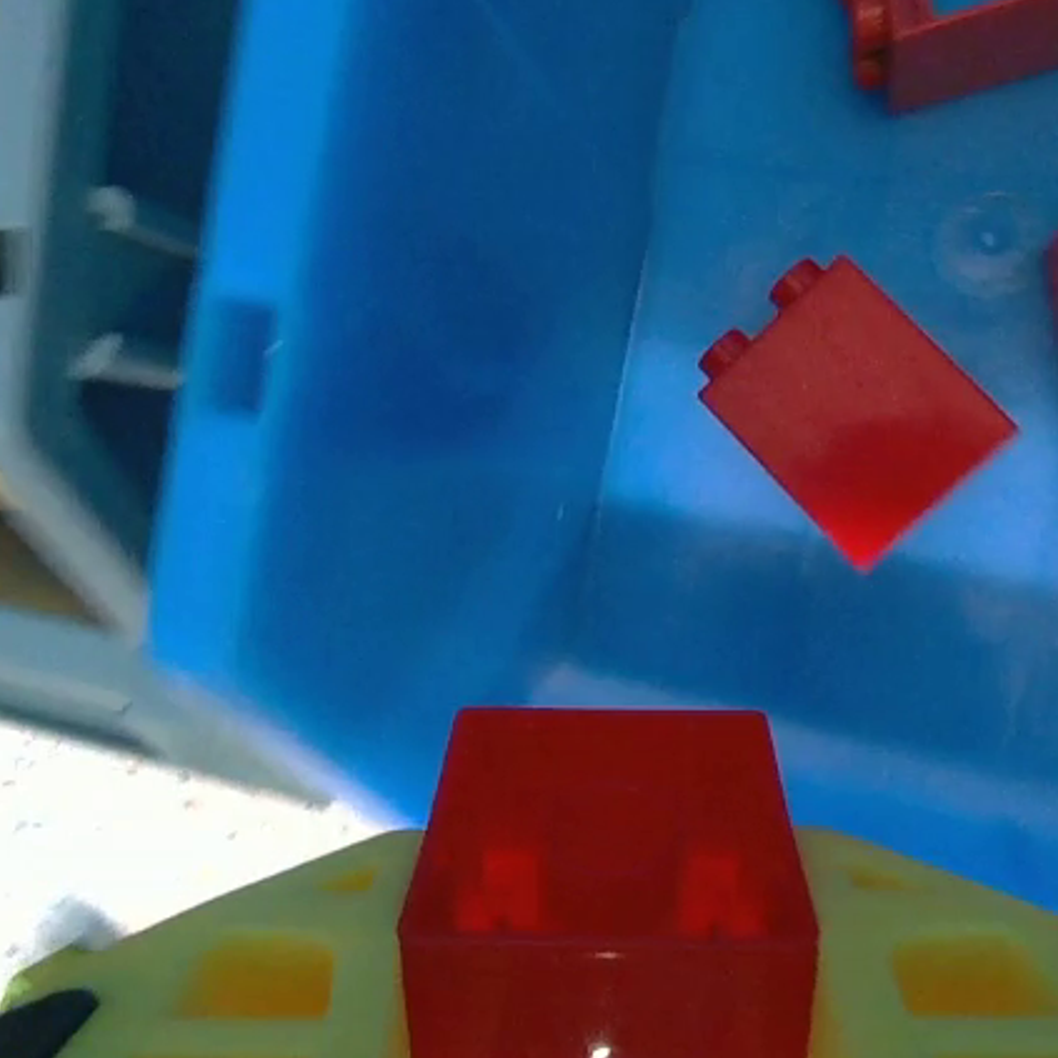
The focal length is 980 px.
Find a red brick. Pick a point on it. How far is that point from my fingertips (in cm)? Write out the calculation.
Where the fingertips would meet: pixel (611, 884), depth ~ 9.3 cm
Red brick: pixel (606, 881), depth ~ 6.9 cm
Forward = object depth - fingertip depth = 6.9 - 9.3 = -2.4 cm
Right of the fingertips ~ -0.1 cm
Down from the fingertips ~ -0.9 cm
Distance = sqrt(forward**2 + right**2 + down**2) = sqrt((-2.4)**2 + (-0.1)**2 + (-0.9)**2) = 2.6 cm
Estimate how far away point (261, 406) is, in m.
0.091
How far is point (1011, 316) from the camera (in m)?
0.174
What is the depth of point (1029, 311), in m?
0.173
